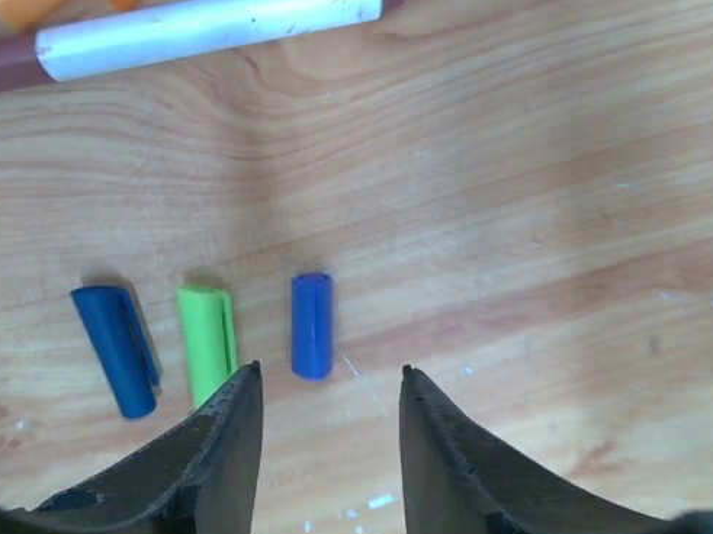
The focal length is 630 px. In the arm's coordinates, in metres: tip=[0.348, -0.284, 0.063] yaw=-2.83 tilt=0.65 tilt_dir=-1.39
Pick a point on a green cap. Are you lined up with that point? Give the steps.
Green cap: pixel (205, 304)
Going straight down, the gripper lands at: (320, 335)
Error right in the picture ~ -0.032 m
Error up in the picture ~ 0.010 m
Picture right, in the arm's axes = (cos(yaw), sin(yaw)) = (cos(-2.83), sin(-2.83)) = (-0.952, -0.307)
Picture up, in the arm's axes = (-sin(yaw), cos(yaw)) = (0.307, -0.952)
Move = error right * picture right + error up * picture up = -0.032 * (-0.952, -0.307) + 0.010 * (0.307, -0.952) = (0.034, 0.000) m
Target = tip + move = (0.348, -0.284) + (0.034, 0.000) = (0.382, -0.284) m
Length of the move = sqrt(0.034**2 + 0.000**2) = 0.034 m
Lined up (within 0.02 m)? 0.034 >= 0.02, so no
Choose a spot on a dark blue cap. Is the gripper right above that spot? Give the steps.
Dark blue cap: pixel (102, 301)
Going straight down, the gripper lands at: (320, 335)
Error right in the picture ~ -0.061 m
Error up in the picture ~ 0.011 m
Picture right, in the arm's axes = (cos(yaw), sin(yaw)) = (cos(-2.83), sin(-2.83)) = (-0.952, -0.307)
Picture up, in the arm's axes = (-sin(yaw), cos(yaw)) = (0.307, -0.952)
Move = error right * picture right + error up * picture up = -0.061 * (-0.952, -0.307) + 0.011 * (0.307, -0.952) = (0.061, 0.008) m
Target = tip + move = (0.348, -0.284) + (0.061, 0.008) = (0.409, -0.276) m
Length of the move = sqrt(0.061**2 + 0.008**2) = 0.062 m
Lined up (within 0.02 m)? 0.062 >= 0.02, so no
